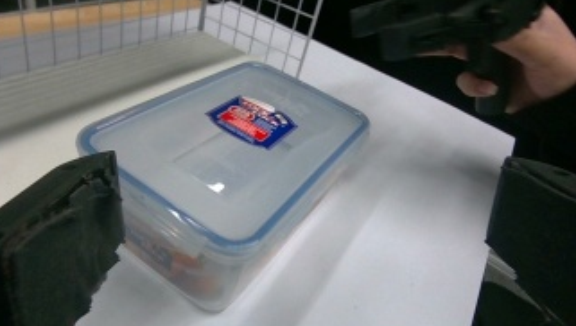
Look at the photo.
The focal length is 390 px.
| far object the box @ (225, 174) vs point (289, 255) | point (289, 255) |
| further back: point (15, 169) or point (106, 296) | point (15, 169) |
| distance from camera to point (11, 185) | 23.6 cm |
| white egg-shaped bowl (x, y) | can't see any white egg-shaped bowl |
